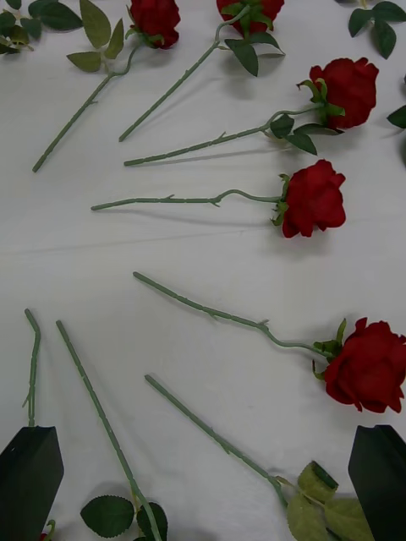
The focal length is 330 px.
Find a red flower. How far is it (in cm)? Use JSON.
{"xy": [150, 18], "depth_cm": 49.1}
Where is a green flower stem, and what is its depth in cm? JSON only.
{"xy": [126, 70], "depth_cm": 52.5}
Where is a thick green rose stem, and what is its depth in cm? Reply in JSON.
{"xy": [135, 491], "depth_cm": 32.6}
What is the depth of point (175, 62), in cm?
52.6
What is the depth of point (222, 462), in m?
0.34
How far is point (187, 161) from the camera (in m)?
0.46
